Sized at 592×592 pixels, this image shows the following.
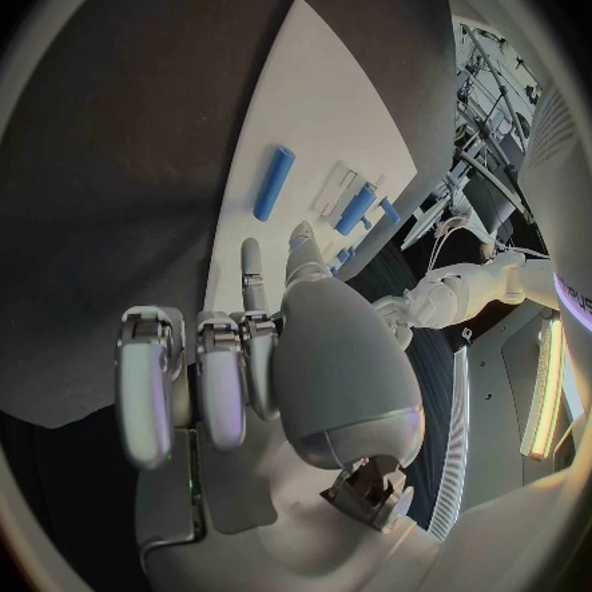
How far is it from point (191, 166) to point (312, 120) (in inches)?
3.46

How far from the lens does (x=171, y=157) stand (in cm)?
7.5

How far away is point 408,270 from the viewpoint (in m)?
2.266

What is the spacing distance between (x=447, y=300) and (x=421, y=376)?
176.2 centimetres

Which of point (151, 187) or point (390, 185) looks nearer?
point (151, 187)

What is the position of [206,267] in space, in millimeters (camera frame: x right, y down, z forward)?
(-89, -22, 164)

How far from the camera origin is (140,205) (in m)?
0.080

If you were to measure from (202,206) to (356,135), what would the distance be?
14.9 centimetres

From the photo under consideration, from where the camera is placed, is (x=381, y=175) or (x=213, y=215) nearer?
(x=213, y=215)

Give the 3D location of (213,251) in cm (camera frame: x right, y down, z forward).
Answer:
(-7.6, -3.2, 15.2)

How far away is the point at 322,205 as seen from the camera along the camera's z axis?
18.9cm

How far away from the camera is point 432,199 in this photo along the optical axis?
4.219ft

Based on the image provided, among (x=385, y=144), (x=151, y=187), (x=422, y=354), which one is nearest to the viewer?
(x=151, y=187)

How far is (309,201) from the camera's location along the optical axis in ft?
0.601

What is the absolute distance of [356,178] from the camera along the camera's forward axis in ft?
0.567

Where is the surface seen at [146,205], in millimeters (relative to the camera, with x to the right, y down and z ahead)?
(-93, -45, 82)

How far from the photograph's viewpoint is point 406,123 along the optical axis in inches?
6.55

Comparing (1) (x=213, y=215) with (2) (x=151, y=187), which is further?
(1) (x=213, y=215)

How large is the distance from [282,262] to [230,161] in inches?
6.20

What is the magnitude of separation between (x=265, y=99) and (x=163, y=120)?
0.057 meters

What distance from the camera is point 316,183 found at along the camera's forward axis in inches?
6.58

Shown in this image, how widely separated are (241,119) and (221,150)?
20 mm

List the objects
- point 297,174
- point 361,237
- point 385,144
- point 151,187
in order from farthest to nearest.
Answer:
point 361,237
point 385,144
point 297,174
point 151,187
